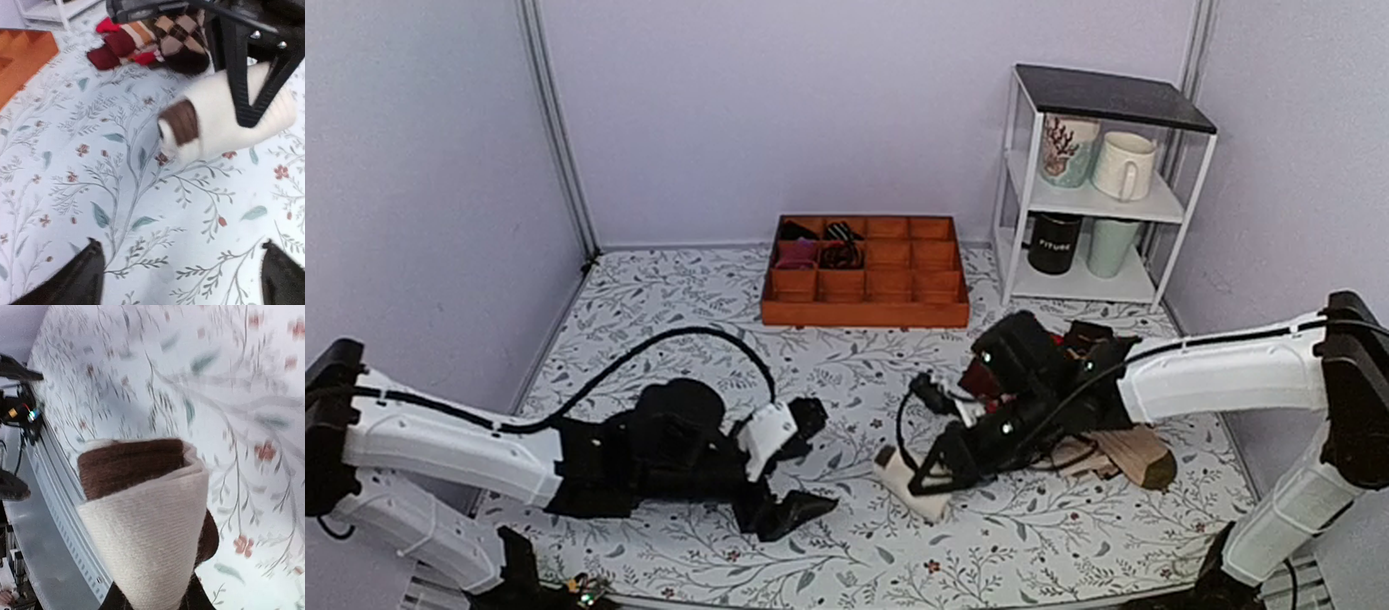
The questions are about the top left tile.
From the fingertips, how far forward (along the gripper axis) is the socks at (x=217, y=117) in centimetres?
7.2

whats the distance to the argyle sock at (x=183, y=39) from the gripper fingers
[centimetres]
29.5

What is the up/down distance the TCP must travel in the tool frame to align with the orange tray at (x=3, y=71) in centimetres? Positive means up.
6.8

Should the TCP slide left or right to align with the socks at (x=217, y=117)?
right

